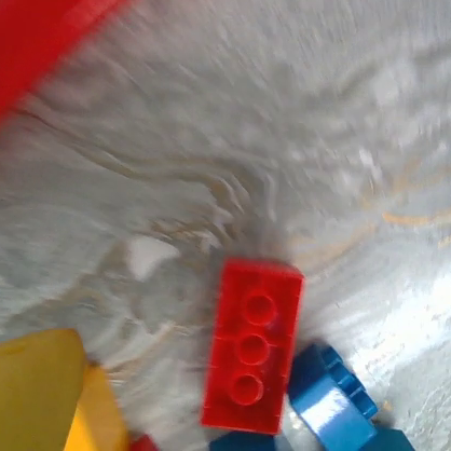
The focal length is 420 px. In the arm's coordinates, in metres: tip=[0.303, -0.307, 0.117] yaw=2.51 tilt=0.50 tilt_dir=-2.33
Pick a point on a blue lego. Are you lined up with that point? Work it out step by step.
Blue lego: pixel (327, 396)
Spot straight below the gripper: (262, 291)
Gap right in the image ≈ 0.024 m
Gap up in the image ≈ -0.038 m
Image right, in the arm's axes = (cos(yaw), sin(yaw)) = (cos(2.51), sin(2.51)) = (-0.807, 0.590)
Image up, in the arm's axes = (-sin(yaw), cos(yaw)) = (-0.590, -0.807)
Move = gap right × image right + gap up × image up = 0.024 × (-0.807, 0.590) + (-0.038) × (-0.590, -0.807) = (0.003, 0.045) m
Goal = tip + move = (0.303, -0.307) + (0.003, 0.045) = (0.306, -0.262) m
Distance to move = √(0.003² + 0.045²) = 0.045 m
Lined up (within 0.02 m)? 0.045 ≥ 0.02, so no
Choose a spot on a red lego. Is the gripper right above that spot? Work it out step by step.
Red lego: pixel (250, 359)
Spot straight below the gripper: (262, 291)
Gap right in the image ≈ -0.004 m
Gap up in the image ≈ -0.027 m
Image right, in the arm's axes = (cos(yaw), sin(yaw)) = (cos(2.51), sin(2.51)) = (-0.807, 0.590)
Image up, in the arm's axes = (-sin(yaw), cos(yaw)) = (-0.590, -0.807)
Move = gap right × image right + gap up × image up = -0.004 × (-0.807, 0.590) + (-0.027) × (-0.590, -0.807) = (0.019, 0.019) m
Goal = tip + move = (0.303, -0.307) + (0.019, 0.019) = (0.322, -0.288) m
Distance to move = √(0.019² + 0.019²) = 0.027 m
Lined up (within 0.02 m)? 0.027 ≥ 0.02, so no
